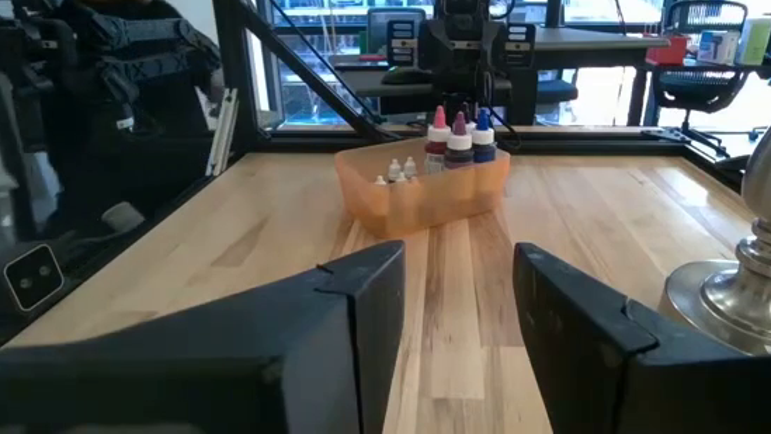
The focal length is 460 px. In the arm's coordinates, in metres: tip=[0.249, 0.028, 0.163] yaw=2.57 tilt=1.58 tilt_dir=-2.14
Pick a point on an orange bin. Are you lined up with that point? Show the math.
Orange bin: at (399, 208)
Spot straight below the gripper: below the picture
Offset right in the picture ≈ -0.038 m
Offset up in the picture ≈ 0.346 m
Picture right, in the arm's axes = (cos(yaw), sin(yaw)) = (cos(2.57), sin(2.57)) = (-0.841, 0.541)
Picture up, in the arm's axes = (-sin(yaw), cos(yaw)) = (-0.541, -0.841)
Move = offset right * picture right + offset up * picture up = -0.038 * (-0.841, 0.541) + 0.346 * (-0.541, -0.841) = (-0.155, -0.312) m
Target = tip + move = (0.249, 0.028) + (-0.155, -0.312) = (0.094, -0.284) m
Length of the move = sqrt((-0.155)^2 + (-0.312)^2) = 0.348 m
Lined up (within 0.02 m)? 0.348 >= 0.02, so no
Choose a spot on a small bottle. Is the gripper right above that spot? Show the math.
Small bottle: at (458, 158)
Spot straight below the gripper: below the picture
Offset right in the picture ≈ 0.028 m
Offset up in the picture ≈ 0.404 m
Picture right, in the arm's axes = (cos(yaw), sin(yaw)) = (cos(2.57), sin(2.57)) = (-0.841, 0.541)
Picture up, in the arm's axes = (-sin(yaw), cos(yaw)) = (-0.541, -0.841)
Move = offset right * picture right + offset up * picture up = 0.028 * (-0.841, 0.541) + 0.404 * (-0.541, -0.841) = (-0.242, -0.325) m
Target = tip + move = (0.249, 0.028) + (-0.242, -0.325) = (0.007, -0.297) m
Length of the move = sqrt((-0.242)^2 + (-0.325)^2) = 0.405 m
Lined up (within 0.02 m)? 0.405 >= 0.02, so no
